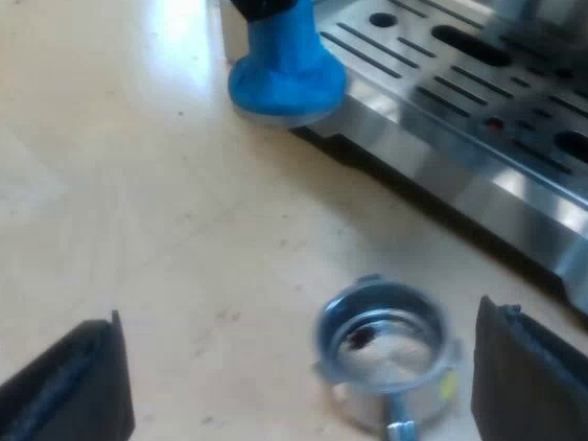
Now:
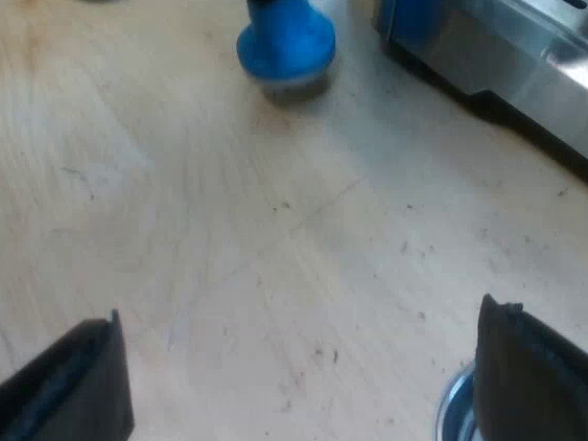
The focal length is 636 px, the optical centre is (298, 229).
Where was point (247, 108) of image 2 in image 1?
[150, 147]
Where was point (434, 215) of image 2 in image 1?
[304, 221]
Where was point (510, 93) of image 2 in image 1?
[356, 136]
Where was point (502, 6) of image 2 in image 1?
[347, 76]
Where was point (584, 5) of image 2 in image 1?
[400, 76]
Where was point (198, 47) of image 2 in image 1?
[104, 102]
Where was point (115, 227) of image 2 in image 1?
[38, 234]
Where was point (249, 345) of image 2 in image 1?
[164, 314]
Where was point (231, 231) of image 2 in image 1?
[143, 235]
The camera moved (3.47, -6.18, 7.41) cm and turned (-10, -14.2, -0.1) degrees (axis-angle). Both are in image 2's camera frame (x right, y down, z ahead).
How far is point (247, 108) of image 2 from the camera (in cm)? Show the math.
Match in image 1: (150, 147)
Lens distortion: small
Without the rotation = (150, 147) rotated by (10, 14.2, 0.1) degrees = (308, 33)
Disparity in y = 33 - 108 = -75 px
Pixels from centre = 33 - 229 = -196 px
Depth = (focal length * move down - pixels from centre * move ahead) / disparity = (636 * (-6.18) - (-196) * 7.41) / (-75) = (-3930.48 - (-1452.36)) / (-75) = -2478.12 / (-75) = 33.0 cm
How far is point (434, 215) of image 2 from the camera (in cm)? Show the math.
Match in image 1: (304, 221)
Lens distortion: small
Without the rotation = (304, 221) rotated by (10, 14.2, 0.1) degrees = (467, 106)
Disparity in y = 106 - 215 = -109 px
Pixels from centre = 106 - 229 = -123 px
Depth = (focal length * move down - pixels from centre * move ahead) / disparity = (636 * (-6.18) - (-123) * 7.41) / (-109) = (-3930.48 - (-911.43)) / (-109) = -3019.05 / (-109) = 27.7 cm
